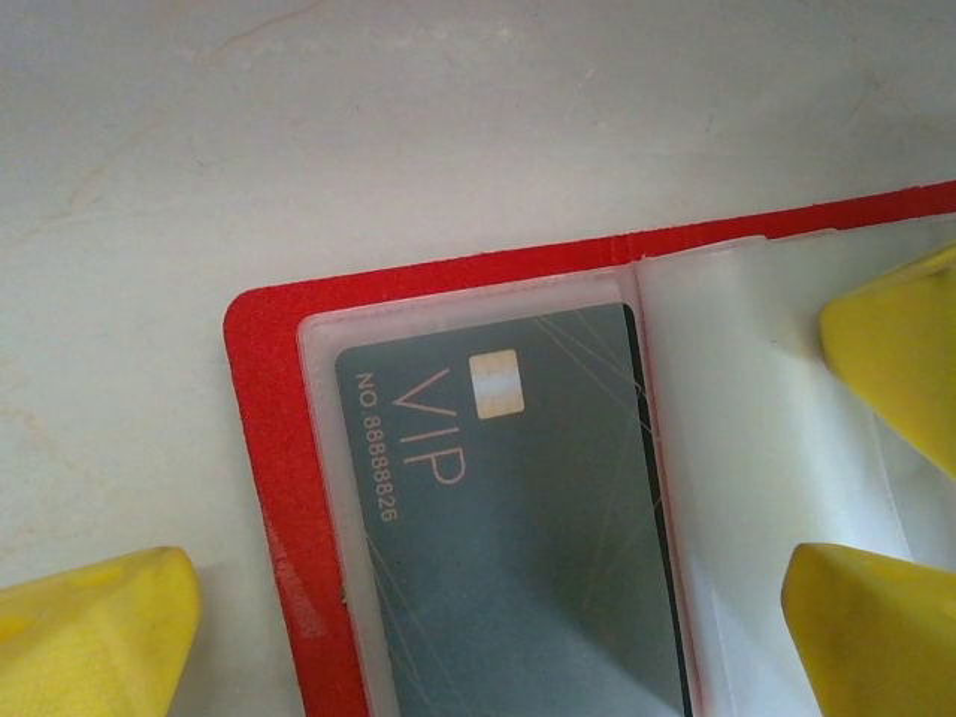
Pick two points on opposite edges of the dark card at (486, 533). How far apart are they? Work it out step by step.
Physical size ~ 5.3 cm
Edge pixels: (370, 552), (659, 507)
Size in pixels = sqrt((659 - 370)**2 + (552 - 507)**2) = 292 px
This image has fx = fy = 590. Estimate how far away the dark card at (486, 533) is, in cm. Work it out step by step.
Distance from the camera = focal length * physical size / size in pixels = 590 * 5.3 / 292 = 10.7 cm
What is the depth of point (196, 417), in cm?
10.3
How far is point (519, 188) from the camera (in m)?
0.113
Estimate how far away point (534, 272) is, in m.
0.108
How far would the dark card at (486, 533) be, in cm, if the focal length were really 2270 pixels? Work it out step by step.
Distance from the camera = focal length * physical size / size in pixels = 2270 * 5.3 / 292 = 41.2 cm
